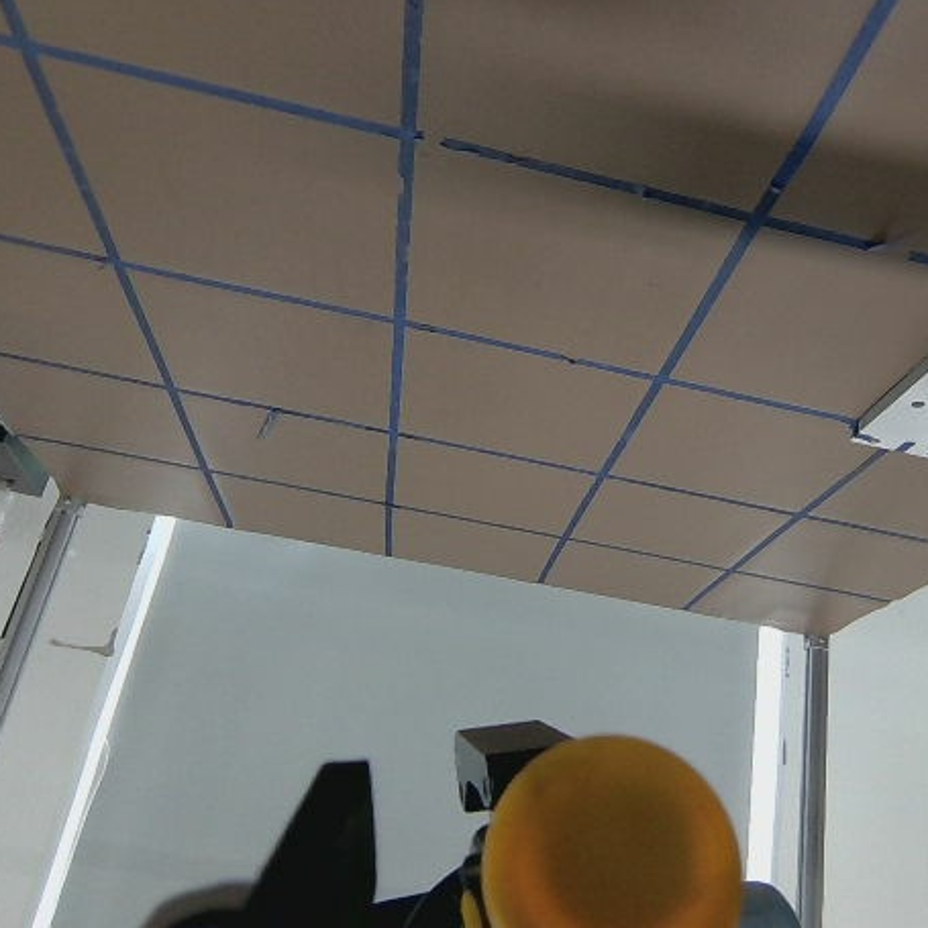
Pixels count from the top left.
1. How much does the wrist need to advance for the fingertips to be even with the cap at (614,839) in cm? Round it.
1 cm
